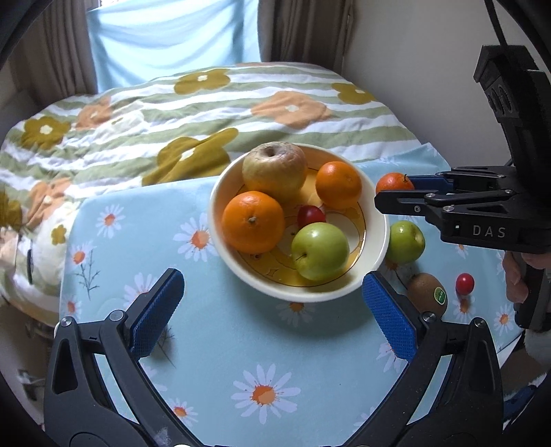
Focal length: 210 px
- Because of the kiwi, which side of the frame is the risky lane, left or right?
- Right.
- To carry the small red tomato at column 309, row 215 over to the kiwi, should the arm head toward the right side of the frame?
- Yes.
